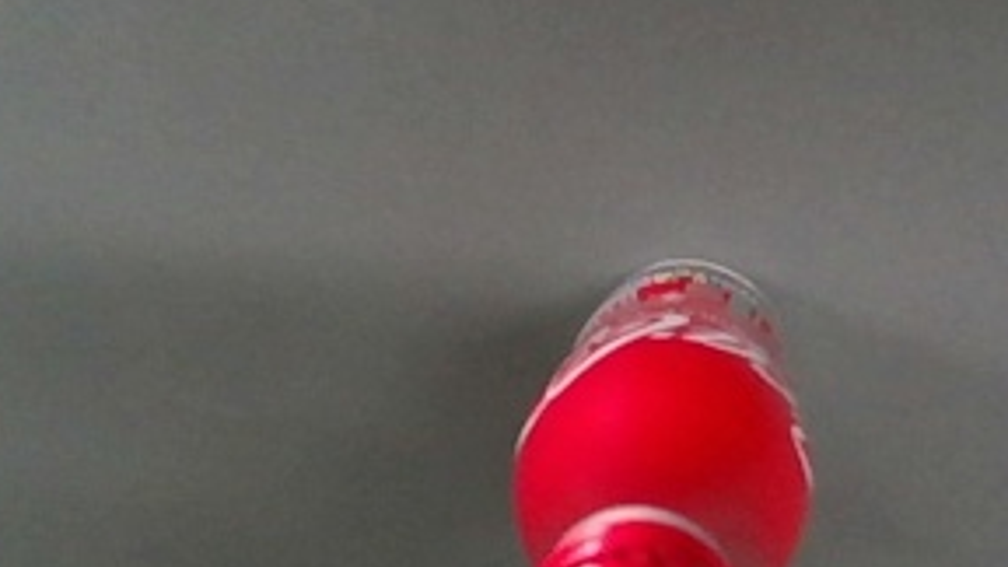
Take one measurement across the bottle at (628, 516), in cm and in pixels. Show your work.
Real size ≈ 4.6 cm
Endpoints: (516, 516), (806, 516)
Apparent size = 806 − 516 = 290 px
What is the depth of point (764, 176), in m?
0.333
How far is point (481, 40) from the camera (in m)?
0.329
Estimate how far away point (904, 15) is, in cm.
32.8
